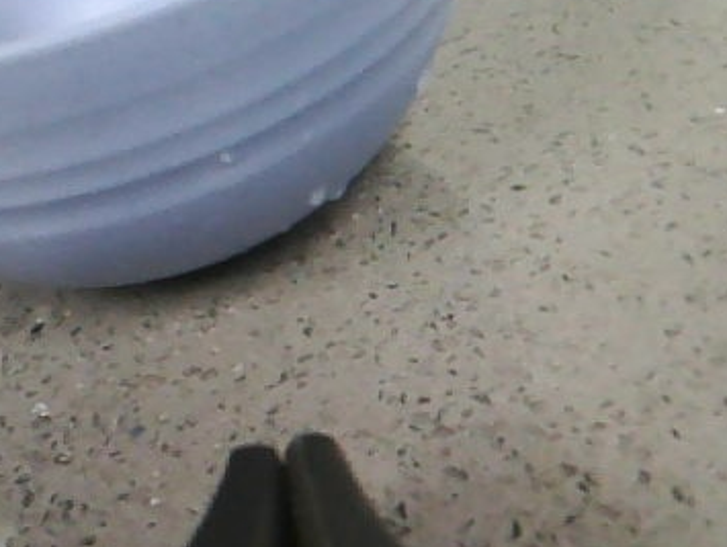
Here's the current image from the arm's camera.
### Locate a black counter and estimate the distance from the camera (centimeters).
I don't see the black counter anywhere in the frame.

